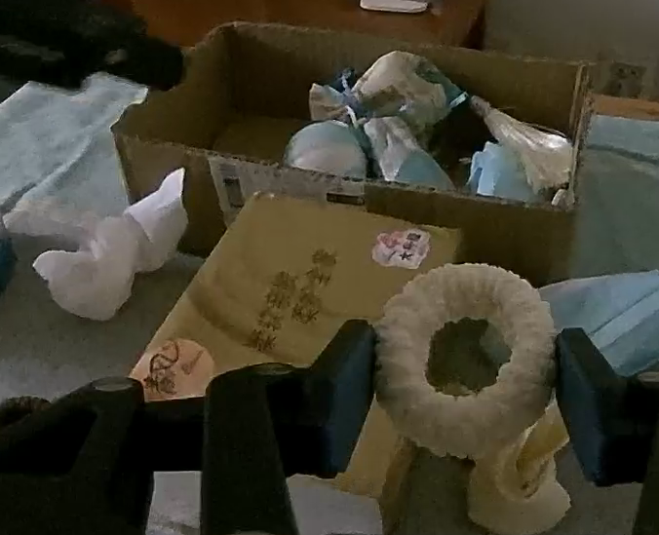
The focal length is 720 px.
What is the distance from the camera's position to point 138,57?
0.683 ft

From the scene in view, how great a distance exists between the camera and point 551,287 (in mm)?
307

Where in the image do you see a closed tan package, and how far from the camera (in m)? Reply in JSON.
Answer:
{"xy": [297, 286], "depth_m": 0.269}

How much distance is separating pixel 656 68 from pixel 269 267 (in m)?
0.891

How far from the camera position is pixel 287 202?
12.24 inches

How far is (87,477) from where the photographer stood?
7.2 centimetres

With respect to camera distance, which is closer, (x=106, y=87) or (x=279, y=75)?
(x=279, y=75)

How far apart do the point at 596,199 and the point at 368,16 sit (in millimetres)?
457

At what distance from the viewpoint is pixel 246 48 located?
1.443ft

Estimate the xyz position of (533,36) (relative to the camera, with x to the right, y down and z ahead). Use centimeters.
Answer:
(29.4, -33.7, 99.5)

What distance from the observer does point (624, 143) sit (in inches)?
16.94

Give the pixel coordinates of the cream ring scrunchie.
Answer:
[468, 344]

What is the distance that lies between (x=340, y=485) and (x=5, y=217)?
0.305 m

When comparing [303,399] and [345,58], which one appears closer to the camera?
[303,399]

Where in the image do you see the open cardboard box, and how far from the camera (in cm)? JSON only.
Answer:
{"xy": [491, 226], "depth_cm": 30.0}

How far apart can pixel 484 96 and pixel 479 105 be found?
13 mm

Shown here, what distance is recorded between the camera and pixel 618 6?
920 mm

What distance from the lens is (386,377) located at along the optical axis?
0.452 ft

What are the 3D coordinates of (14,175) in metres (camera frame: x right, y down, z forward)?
(-0.213, -0.054, 0.452)

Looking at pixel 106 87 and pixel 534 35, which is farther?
pixel 534 35
